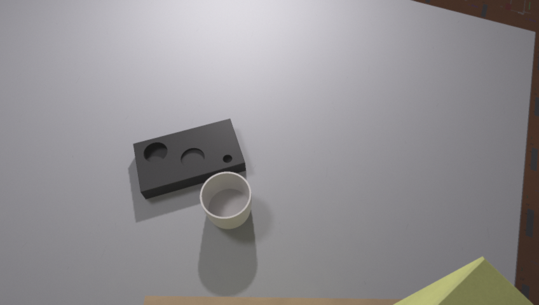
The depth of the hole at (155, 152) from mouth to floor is 0.010m.
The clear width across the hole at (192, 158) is 0.027m.
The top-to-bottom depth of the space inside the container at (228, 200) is 0.033m.
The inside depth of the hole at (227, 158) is 0.007m.
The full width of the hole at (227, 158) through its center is 0.011m.
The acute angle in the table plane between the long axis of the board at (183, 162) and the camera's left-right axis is 18°.
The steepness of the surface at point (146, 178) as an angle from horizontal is 0°.
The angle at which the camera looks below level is 59°.
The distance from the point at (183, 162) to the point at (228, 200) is 0.066m.
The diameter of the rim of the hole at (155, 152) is 0.027m.
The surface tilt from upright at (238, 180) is 2°.
